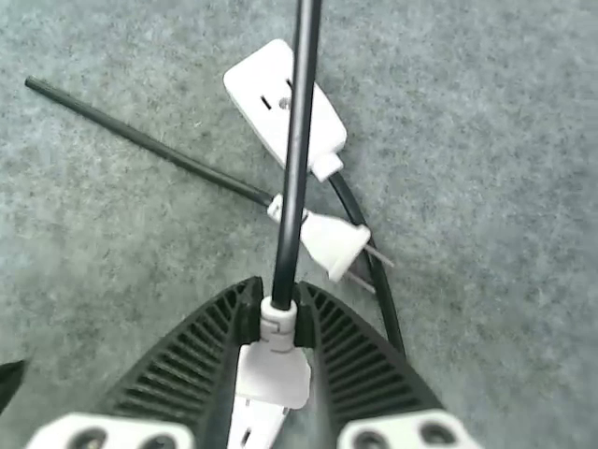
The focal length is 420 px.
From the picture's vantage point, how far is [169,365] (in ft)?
0.302

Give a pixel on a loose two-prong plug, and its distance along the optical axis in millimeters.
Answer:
(332,245), 168 millimeters

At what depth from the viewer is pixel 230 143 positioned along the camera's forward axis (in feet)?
0.639

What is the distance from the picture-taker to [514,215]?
0.593ft

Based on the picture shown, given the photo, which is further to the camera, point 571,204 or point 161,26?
point 161,26

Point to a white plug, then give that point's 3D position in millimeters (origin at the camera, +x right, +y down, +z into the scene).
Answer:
[272, 369], at (-7, 44, 125)

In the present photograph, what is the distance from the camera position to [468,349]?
0.568 feet

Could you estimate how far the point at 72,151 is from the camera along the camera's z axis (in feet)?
0.670

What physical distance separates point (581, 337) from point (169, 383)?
0.165m

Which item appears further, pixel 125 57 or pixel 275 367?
pixel 125 57

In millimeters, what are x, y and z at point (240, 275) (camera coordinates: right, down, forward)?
(-24, 24, 183)

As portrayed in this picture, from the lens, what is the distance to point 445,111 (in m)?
0.190

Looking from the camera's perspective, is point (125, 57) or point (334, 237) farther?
point (125, 57)

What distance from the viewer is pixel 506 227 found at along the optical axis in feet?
0.591

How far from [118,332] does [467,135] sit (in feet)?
0.577

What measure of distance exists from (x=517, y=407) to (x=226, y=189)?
14.9 cm

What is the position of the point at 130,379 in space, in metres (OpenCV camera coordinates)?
(-0.034, 0.033, 0.087)

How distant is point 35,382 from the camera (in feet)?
0.600

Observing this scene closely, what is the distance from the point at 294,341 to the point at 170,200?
100 mm

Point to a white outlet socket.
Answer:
(285, 107)
